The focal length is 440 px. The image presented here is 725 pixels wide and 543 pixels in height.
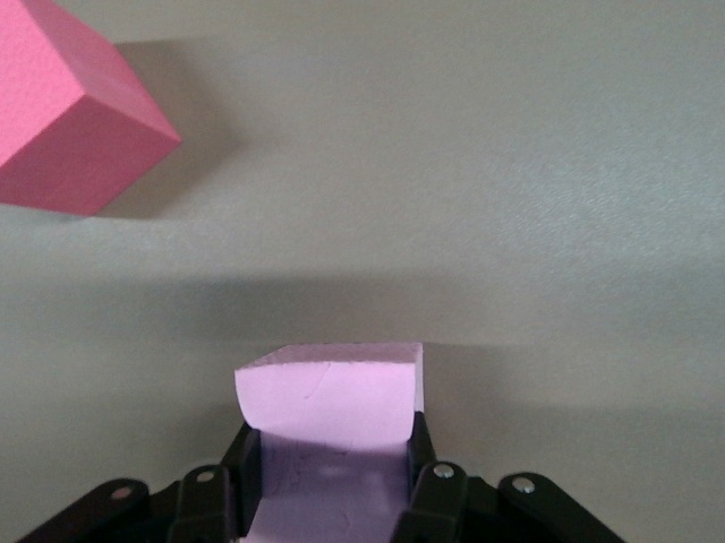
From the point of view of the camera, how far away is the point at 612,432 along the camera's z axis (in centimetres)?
18.1

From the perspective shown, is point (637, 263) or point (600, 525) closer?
point (600, 525)

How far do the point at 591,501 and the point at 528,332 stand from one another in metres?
0.08

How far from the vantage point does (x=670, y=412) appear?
178 millimetres

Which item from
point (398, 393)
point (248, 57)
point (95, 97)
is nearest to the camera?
point (398, 393)

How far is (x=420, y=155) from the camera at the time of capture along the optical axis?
18.9cm

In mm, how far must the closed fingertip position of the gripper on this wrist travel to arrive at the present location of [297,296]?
63

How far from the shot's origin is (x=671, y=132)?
0.574 feet

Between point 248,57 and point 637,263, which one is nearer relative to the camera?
point 637,263

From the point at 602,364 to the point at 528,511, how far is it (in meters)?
0.10

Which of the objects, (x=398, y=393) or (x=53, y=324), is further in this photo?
(x=53, y=324)

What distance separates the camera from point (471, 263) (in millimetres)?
187

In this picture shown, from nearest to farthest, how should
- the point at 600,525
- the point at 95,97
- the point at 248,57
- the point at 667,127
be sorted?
the point at 600,525, the point at 95,97, the point at 667,127, the point at 248,57

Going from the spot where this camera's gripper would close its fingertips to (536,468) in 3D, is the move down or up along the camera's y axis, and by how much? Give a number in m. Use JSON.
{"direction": "down", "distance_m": 0.024}

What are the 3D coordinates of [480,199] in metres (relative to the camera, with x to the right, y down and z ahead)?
(0.049, -0.031, 0.186)

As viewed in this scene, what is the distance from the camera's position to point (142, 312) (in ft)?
0.69

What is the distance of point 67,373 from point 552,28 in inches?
10.82

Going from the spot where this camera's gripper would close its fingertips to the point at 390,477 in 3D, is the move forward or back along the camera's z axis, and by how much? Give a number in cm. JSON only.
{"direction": "back", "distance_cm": 2.9}

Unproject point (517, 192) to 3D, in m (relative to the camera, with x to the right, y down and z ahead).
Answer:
(0.064, -0.034, 0.184)

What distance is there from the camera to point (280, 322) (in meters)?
0.20

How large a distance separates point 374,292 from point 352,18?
0.12 meters

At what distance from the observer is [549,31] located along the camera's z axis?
180 mm

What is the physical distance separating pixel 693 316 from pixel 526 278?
67 millimetres

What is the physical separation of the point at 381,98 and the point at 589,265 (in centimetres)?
11.3

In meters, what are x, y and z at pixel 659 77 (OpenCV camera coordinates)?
(0.119, -0.079, 0.175)

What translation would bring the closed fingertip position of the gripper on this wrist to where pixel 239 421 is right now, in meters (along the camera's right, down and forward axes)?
(-0.048, 0.010, 0.041)

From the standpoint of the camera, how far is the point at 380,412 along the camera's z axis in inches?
5.27
